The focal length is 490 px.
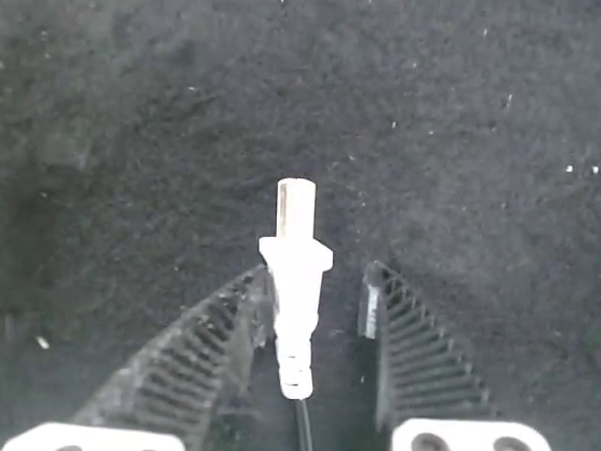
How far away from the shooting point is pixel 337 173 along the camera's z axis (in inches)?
4.95

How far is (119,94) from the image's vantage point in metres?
0.12

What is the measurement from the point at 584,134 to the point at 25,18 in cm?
14.1

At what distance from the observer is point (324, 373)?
0.441 feet

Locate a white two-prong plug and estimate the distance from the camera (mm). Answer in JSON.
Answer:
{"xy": [294, 280], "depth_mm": 107}

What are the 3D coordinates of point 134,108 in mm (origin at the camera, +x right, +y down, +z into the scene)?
(-41, -29, 122)

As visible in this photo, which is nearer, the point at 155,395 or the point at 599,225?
the point at 155,395

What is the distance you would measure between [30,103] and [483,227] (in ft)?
0.39

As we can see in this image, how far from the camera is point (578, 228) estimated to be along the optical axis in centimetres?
12.9

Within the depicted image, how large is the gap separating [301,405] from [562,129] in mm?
100

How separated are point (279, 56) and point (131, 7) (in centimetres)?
3.7

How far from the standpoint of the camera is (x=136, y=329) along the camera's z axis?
0.13 metres

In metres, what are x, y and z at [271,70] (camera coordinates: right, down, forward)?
(-0.007, -0.038, 0.121)

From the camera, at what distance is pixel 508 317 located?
0.436ft

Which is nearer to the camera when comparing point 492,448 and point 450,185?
point 492,448

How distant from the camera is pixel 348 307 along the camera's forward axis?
13.2 centimetres

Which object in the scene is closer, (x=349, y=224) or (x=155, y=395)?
(x=155, y=395)

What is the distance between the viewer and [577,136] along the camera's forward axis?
4.95 inches
